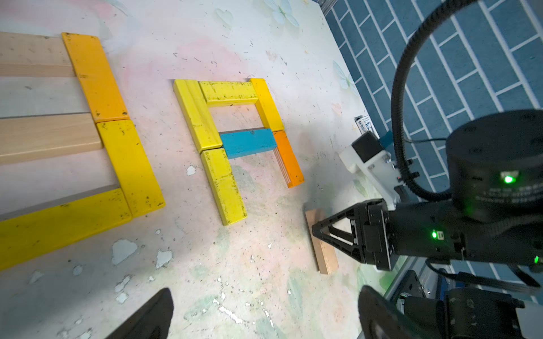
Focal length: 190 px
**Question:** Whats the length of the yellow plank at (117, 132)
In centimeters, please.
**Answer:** 9.1 cm, roughly.

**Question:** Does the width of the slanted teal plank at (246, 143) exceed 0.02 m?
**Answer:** Yes.

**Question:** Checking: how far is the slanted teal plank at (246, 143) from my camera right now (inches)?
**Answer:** Depth: 10.5 in.

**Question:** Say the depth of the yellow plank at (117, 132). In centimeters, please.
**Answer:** The depth is 18.6 cm.

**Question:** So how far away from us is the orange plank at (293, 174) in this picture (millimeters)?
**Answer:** That's 301 mm.

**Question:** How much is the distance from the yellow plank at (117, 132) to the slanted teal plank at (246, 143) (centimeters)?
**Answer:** It comes to 14.3 cm.

